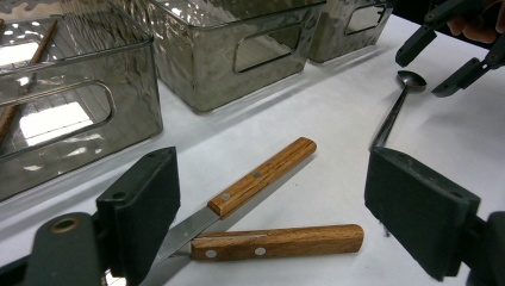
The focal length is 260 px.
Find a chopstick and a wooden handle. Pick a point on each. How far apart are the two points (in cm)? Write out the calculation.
Chopstick: at (7, 113), depth ≈ 19.1 cm
Wooden handle: at (226, 201), depth ≈ 15.3 cm
Gap across the image ≈ 17.7 cm
Depth gap = 19.1 - 15.3 = 3.8 cm
Total distance = √(gap across the image² + depth gap²) = √(17.7² + 3.8²) = 18.1 cm
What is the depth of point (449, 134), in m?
0.254
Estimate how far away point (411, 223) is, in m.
0.073
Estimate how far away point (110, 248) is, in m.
0.064
